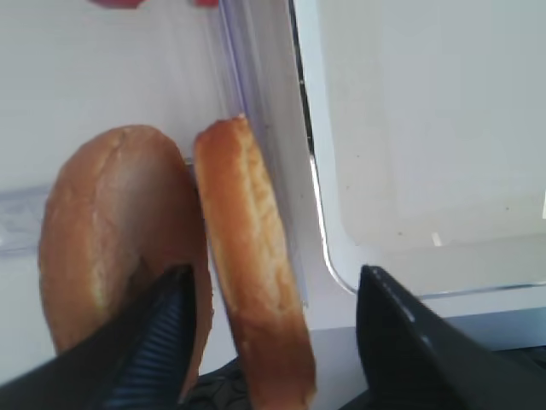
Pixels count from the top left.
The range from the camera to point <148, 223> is 12.9 cm.
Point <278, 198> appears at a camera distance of 19.3 cm.
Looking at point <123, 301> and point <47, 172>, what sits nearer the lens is point <123, 301>.
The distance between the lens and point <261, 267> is 9.5 cm.
